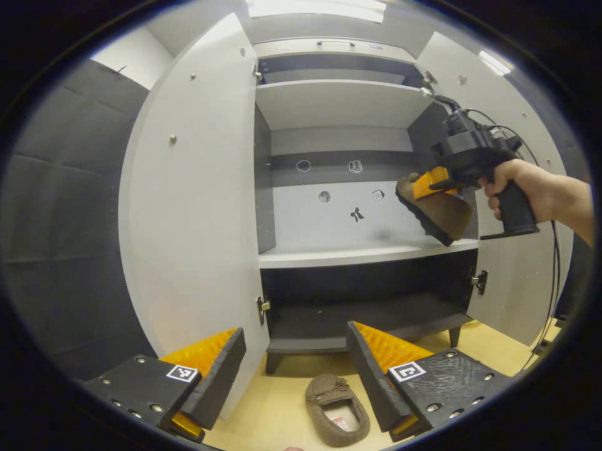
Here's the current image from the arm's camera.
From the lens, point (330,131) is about 25.4 inches away.
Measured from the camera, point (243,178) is 12.3 inches away.
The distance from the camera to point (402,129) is 24.8 inches.
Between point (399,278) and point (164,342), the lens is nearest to point (164,342).
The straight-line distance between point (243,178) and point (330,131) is 19.2 inches.
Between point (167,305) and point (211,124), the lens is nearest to point (167,305).
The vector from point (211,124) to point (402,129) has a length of 28.6 inches.
